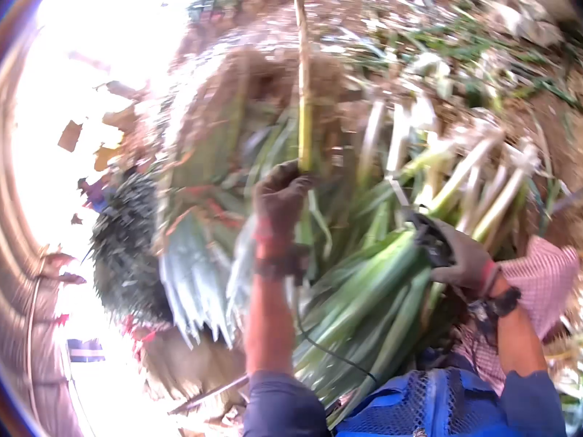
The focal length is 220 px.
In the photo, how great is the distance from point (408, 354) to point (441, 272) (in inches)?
6.42

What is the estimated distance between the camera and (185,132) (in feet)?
1.84

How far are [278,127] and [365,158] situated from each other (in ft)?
0.79

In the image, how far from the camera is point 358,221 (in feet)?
1.70

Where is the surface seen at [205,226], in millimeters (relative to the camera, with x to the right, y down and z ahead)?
(-222, 21, 549)

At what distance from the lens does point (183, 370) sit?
82.7 centimetres

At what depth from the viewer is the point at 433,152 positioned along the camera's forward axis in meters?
0.43

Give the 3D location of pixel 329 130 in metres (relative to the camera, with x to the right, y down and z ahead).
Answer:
(0.108, -0.261, 0.618)

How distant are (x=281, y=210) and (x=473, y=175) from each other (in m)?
0.44

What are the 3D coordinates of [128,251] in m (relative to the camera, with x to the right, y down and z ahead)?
(-1.044, 0.199, 1.126)

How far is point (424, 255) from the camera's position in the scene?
364 mm

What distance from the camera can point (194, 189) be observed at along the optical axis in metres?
0.55

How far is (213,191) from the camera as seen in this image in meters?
0.54

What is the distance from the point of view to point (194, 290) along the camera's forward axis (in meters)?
0.62

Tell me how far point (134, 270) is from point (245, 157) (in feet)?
3.69

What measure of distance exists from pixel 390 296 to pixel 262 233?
0.860 ft

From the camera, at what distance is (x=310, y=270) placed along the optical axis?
0.50 meters
